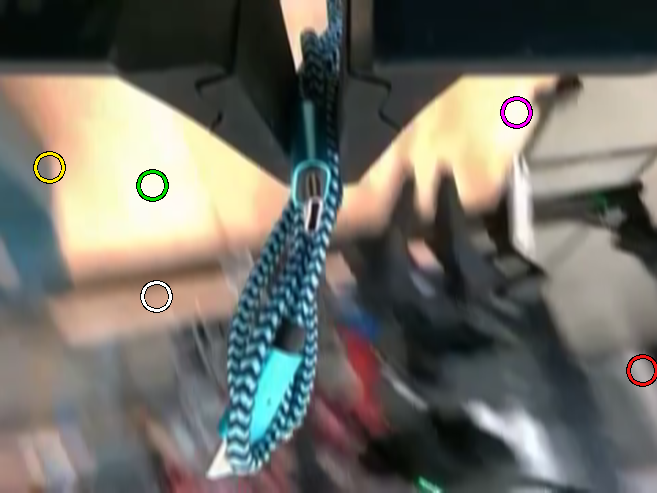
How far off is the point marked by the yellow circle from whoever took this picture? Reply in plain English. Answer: That's 48 cm.
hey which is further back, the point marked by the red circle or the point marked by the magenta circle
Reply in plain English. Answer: The point marked by the red circle, I'd say.
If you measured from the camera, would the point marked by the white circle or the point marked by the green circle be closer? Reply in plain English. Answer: The point marked by the green circle is in front.
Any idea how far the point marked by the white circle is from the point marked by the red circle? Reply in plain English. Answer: It comes to 529 cm.
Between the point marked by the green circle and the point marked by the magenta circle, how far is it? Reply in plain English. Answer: ~45 cm
